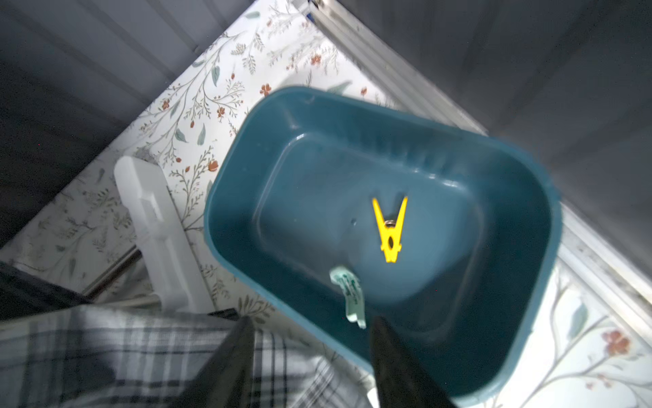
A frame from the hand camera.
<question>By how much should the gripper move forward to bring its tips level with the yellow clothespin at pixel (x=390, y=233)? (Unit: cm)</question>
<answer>about 11.3 centimetres</answer>
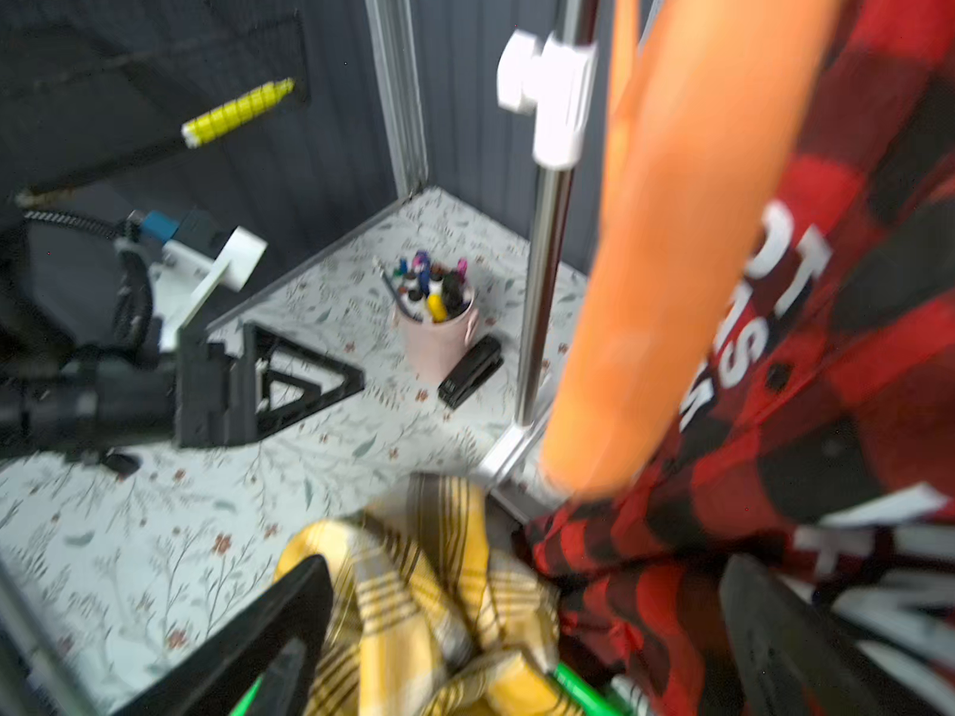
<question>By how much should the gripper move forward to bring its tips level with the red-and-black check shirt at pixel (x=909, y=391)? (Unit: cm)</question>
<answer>about 3.9 centimetres</answer>
